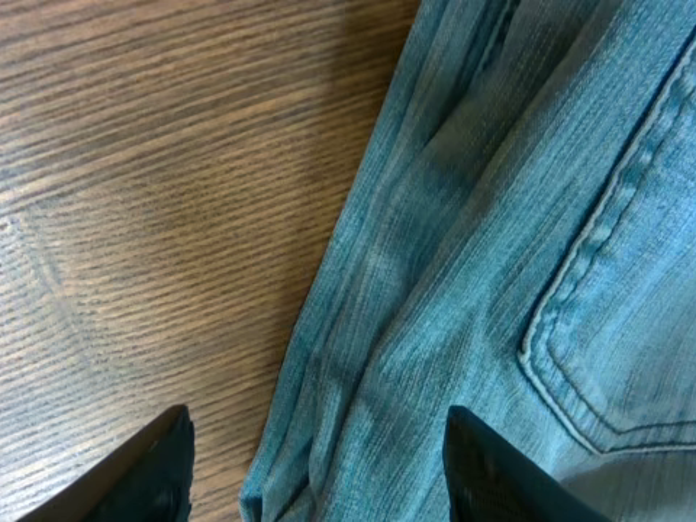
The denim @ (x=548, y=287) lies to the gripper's right.
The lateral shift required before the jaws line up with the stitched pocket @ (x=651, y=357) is 11.1cm right.
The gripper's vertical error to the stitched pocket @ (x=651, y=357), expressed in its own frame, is 2.5cm down.
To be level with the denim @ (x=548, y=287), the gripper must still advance 4.1cm.
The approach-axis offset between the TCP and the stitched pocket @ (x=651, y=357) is 5.5cm.
